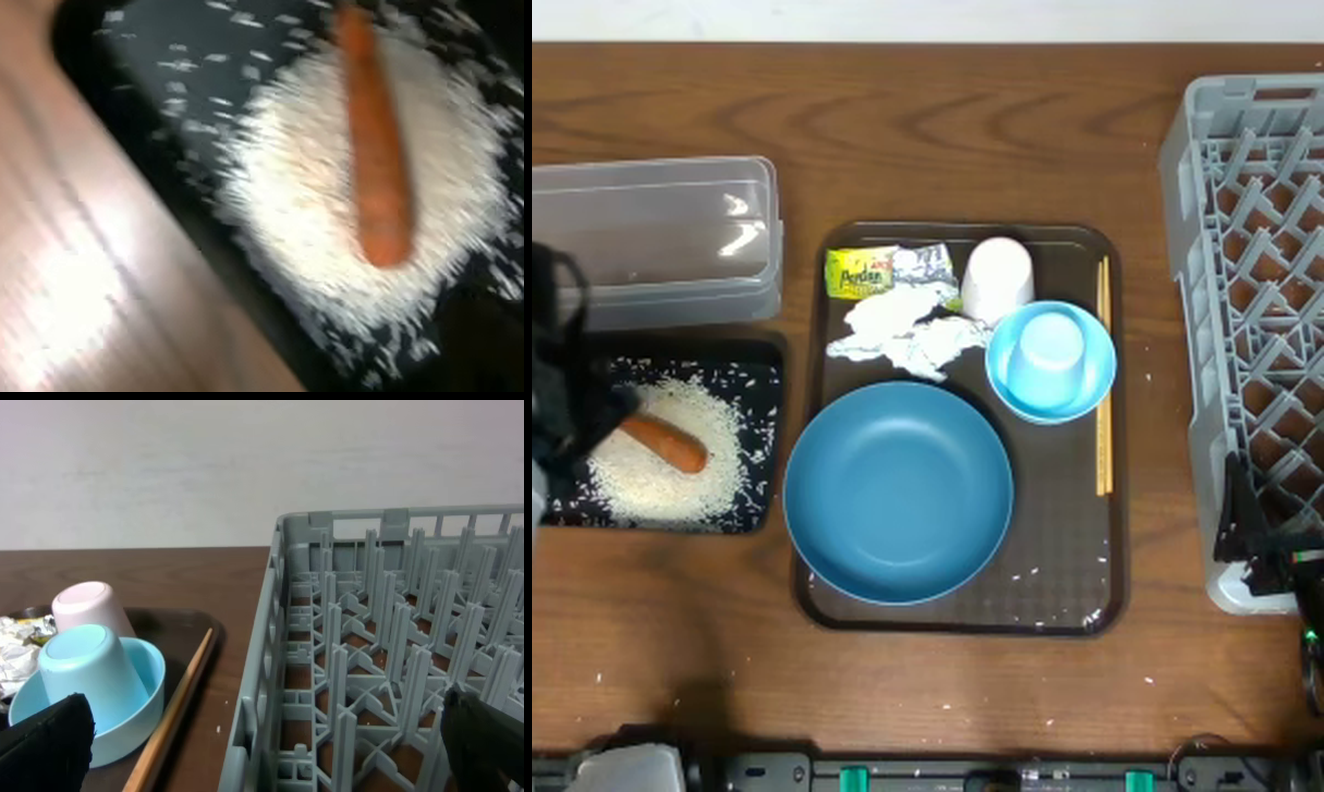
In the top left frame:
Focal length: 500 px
What's the minimum gripper opening that fits around the stick at 375,150? 2.3 centimetres
What is the longest measurement of the stick at 375,150? 12.4 centimetres
Estimate depth: the stick at 375,150. 23.5 centimetres
distance from the stick at 375,150 to the tray at 156,27? 12.7 centimetres
